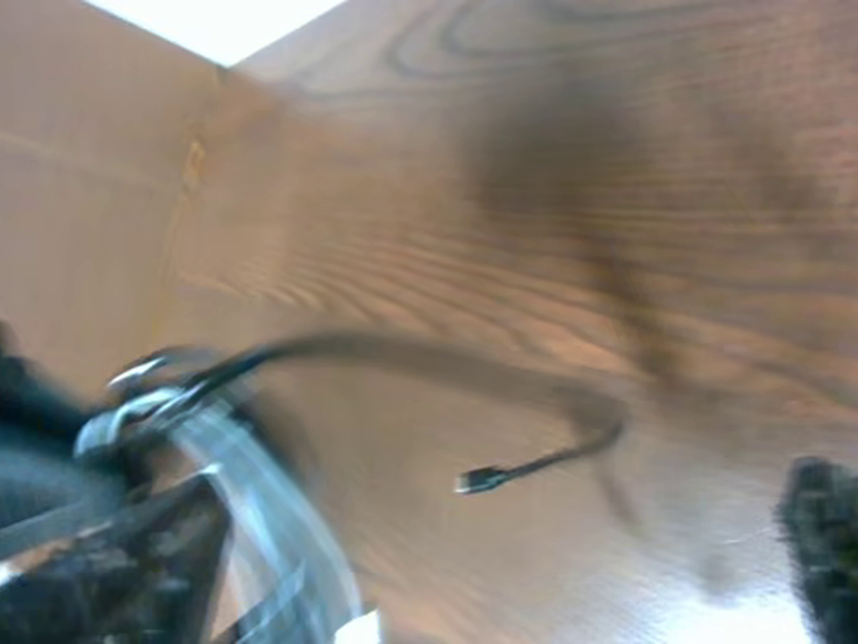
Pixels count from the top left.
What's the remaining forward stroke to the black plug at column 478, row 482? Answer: Roughly 22.0 centimeters
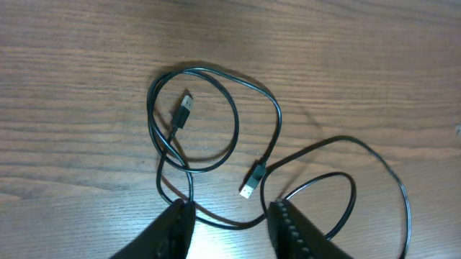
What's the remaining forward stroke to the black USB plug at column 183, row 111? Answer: Roughly 15.2 centimeters
